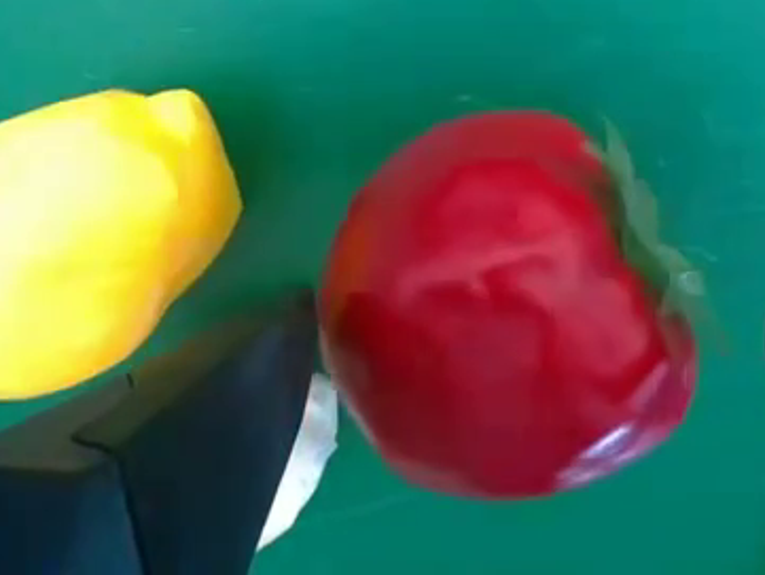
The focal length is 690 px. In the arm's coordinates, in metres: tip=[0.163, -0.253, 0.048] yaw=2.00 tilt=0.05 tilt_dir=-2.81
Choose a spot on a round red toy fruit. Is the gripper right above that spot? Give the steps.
Round red toy fruit: at (505, 306)
Going straight down, the gripper lands at: (553, 318)
Gap right in the picture ≈ -0.007 m
Gap up in the picture ≈ 0.006 m
Picture right, in the arm's axes = (cos(yaw), sin(yaw)) = (cos(2.00), sin(2.00)) = (-0.416, 0.909)
Picture up, in the arm's axes = (-sin(yaw), cos(yaw)) = (-0.909, -0.416)
Move = gap right * picture right + gap up * picture up = -0.007 * (-0.416, 0.909) + 0.006 * (-0.909, -0.416) = (-0.003, -0.009) m
Goal = tip + move = (0.163, -0.253) + (-0.003, -0.009) = (0.160, -0.262) m
Distance to move = sqrt((-0.003)^2 + (-0.009)^2) = 0.009 m
Lined up (within 0.02 m)? 0.009 < 0.02, so yes
